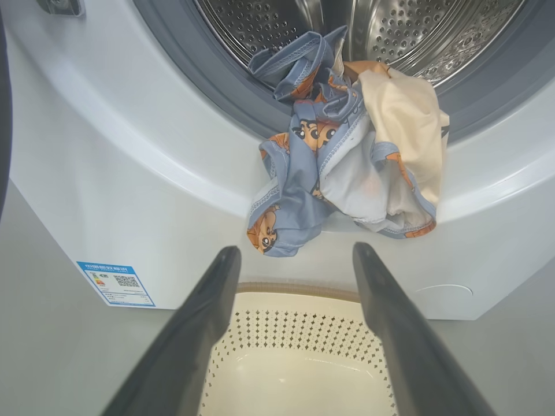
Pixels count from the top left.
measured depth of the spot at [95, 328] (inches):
16.5
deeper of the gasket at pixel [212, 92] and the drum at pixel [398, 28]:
drum
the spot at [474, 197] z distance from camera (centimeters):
24.8
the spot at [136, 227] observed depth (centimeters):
28.7
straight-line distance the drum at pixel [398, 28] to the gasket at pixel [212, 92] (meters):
0.355
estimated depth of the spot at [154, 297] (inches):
15.4
